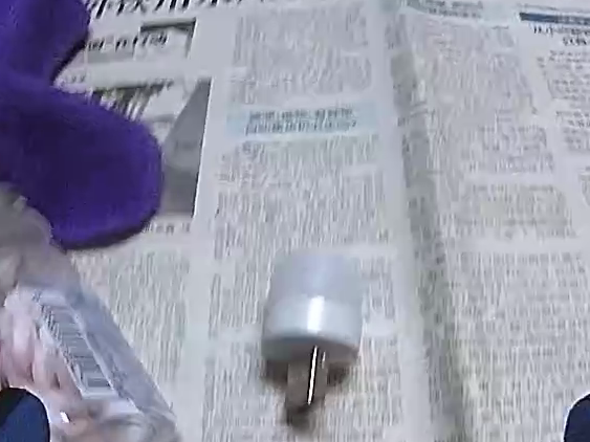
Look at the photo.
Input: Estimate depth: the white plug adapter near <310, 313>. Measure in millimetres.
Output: around 142 millimetres
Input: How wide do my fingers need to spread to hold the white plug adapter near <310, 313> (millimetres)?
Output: around 22 millimetres
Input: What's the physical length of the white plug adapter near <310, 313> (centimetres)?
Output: around 4.1 centimetres
